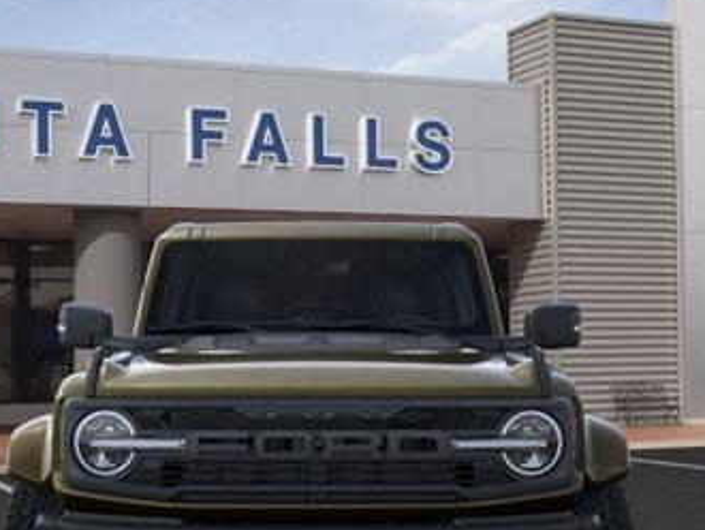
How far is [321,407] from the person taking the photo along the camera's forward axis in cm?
468

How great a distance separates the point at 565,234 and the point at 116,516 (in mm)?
19342

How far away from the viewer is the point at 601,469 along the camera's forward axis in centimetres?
496

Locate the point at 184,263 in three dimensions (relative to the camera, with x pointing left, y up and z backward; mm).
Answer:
(782, 5, -6341)

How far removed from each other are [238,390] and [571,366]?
63.3 feet

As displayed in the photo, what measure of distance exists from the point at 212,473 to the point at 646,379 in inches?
805

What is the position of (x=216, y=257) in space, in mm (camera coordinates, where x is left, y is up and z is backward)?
(634, 34, -6358)

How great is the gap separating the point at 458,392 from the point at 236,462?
811 mm

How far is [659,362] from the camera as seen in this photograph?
80.0 feet

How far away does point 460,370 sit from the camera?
195 inches

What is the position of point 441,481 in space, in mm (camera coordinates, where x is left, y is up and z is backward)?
(-305, -745, -4653)

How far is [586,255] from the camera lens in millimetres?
23705

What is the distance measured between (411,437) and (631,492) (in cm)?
937

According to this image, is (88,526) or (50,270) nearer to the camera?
(88,526)

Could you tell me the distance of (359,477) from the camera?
4.64 m

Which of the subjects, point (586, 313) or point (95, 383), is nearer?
point (95, 383)

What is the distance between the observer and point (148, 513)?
15.3ft

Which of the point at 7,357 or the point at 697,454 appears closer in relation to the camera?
the point at 697,454

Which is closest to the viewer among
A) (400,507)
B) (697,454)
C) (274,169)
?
(400,507)

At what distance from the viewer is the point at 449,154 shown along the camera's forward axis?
23.1 m

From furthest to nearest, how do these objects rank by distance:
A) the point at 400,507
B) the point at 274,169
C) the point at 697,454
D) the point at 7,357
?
the point at 7,357, the point at 274,169, the point at 697,454, the point at 400,507

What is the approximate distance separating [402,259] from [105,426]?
2.04 m

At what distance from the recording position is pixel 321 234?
6.40m
